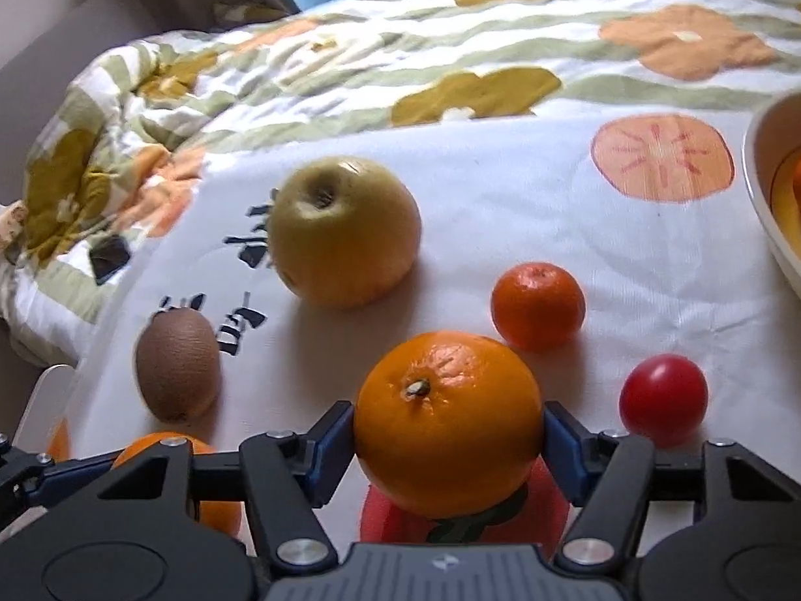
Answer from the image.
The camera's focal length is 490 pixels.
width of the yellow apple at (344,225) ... 71mm.
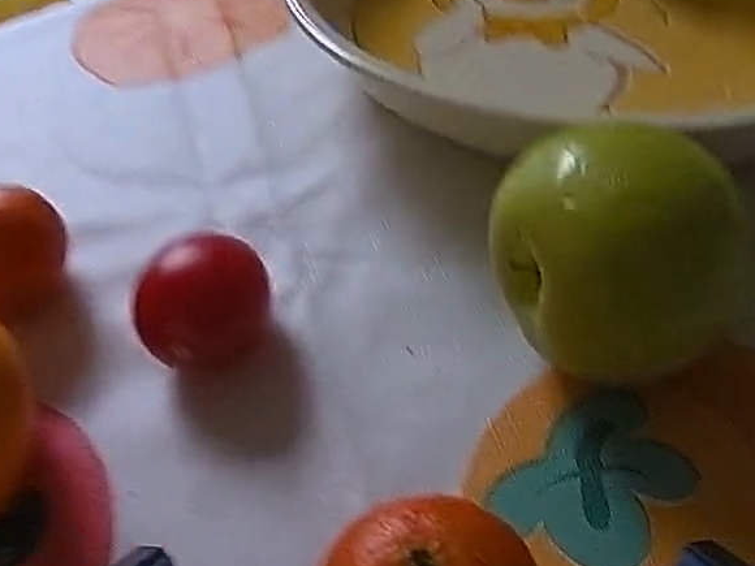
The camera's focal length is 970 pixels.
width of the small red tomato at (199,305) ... 31mm.
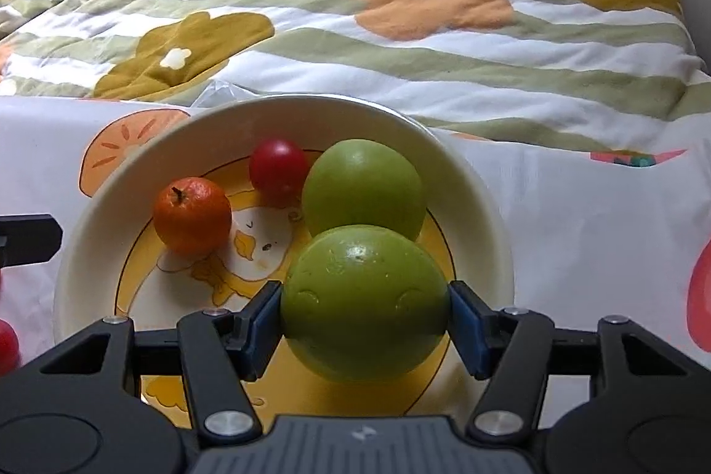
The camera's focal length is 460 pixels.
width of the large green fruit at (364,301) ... 46mm.
